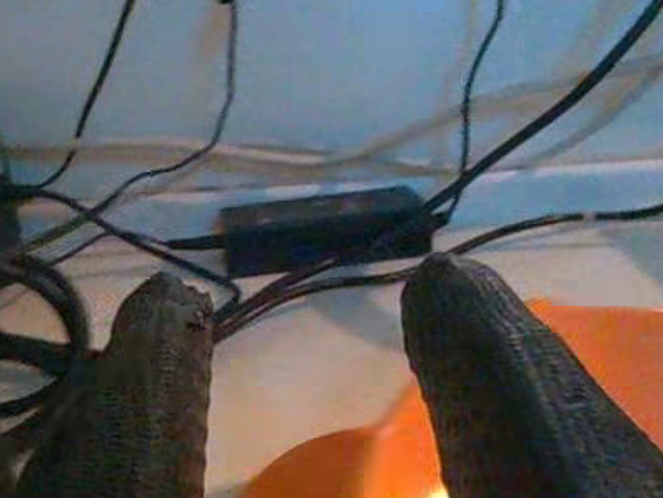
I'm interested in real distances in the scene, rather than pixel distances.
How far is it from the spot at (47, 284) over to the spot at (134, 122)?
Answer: about 18.9 cm
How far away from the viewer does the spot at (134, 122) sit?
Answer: about 44.2 cm
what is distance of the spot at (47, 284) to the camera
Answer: about 28.1 cm
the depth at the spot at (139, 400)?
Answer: about 6.9 cm
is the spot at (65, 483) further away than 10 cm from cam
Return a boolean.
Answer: false
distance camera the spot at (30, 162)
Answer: about 44.5 cm
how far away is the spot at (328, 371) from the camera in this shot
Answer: about 31.2 cm
